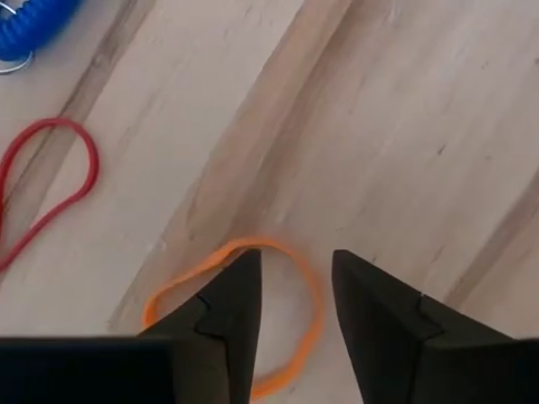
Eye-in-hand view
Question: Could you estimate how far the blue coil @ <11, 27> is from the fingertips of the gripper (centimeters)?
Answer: 11.9 cm

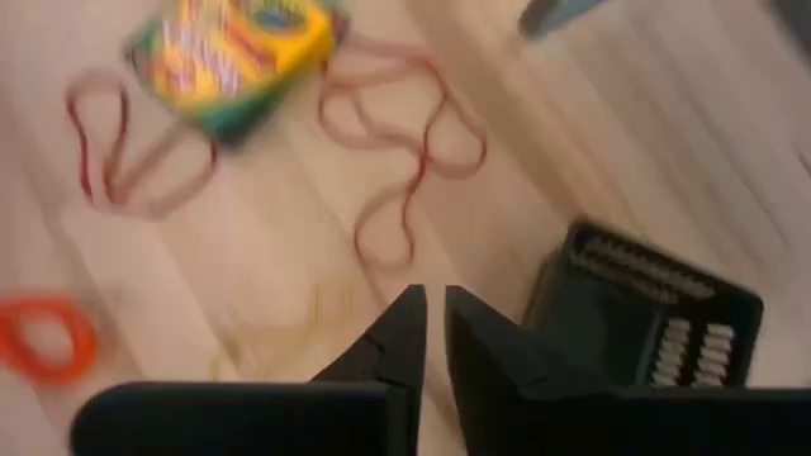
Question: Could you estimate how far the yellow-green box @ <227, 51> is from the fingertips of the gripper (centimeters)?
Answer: 19.5 cm

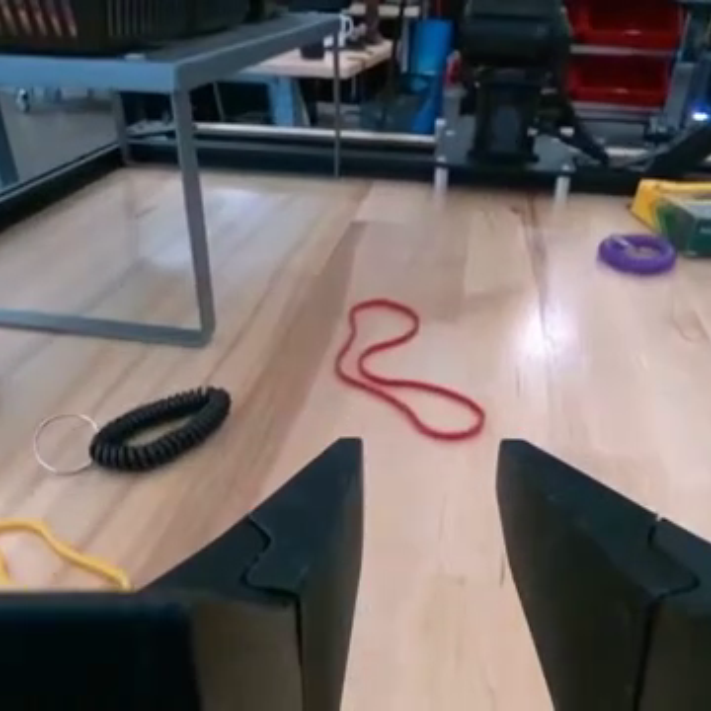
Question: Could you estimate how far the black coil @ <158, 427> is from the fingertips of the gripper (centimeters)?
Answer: 19.4 cm

